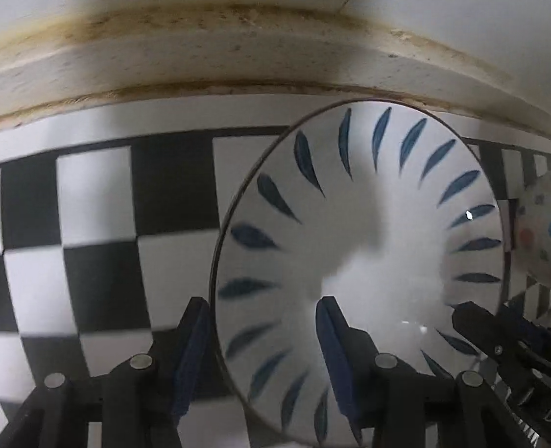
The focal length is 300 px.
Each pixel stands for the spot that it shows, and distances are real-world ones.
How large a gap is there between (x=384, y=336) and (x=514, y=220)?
200 millimetres

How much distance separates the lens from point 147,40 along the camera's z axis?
117 millimetres

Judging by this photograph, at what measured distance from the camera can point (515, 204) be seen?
233mm

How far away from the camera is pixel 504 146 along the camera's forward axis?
0.748 feet

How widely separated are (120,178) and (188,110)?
5.0cm

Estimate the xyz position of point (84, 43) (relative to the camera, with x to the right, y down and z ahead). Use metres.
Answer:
(-0.092, -0.089, 0.105)

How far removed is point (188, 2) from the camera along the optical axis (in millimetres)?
107

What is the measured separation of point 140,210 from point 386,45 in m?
0.169

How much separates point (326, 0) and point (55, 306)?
0.212 m

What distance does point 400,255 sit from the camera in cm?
17.0

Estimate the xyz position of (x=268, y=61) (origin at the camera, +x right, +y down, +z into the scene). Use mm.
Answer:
(-3, -91, 151)

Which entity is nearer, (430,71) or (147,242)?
(147,242)

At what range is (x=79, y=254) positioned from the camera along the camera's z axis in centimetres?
12.8

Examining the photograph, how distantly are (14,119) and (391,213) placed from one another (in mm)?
226

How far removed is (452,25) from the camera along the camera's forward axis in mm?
132

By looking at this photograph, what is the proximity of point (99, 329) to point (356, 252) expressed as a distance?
0.146 metres

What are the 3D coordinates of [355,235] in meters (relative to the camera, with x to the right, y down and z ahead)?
(0.044, 0.006, 0.161)

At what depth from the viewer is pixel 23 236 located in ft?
0.387

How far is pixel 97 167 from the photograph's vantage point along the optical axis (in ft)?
0.430

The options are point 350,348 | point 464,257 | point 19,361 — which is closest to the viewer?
point 350,348

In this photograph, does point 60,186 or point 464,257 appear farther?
point 464,257

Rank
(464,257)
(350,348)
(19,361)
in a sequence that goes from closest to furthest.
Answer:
(350,348) < (19,361) < (464,257)

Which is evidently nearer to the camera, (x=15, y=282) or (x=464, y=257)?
(x=15, y=282)
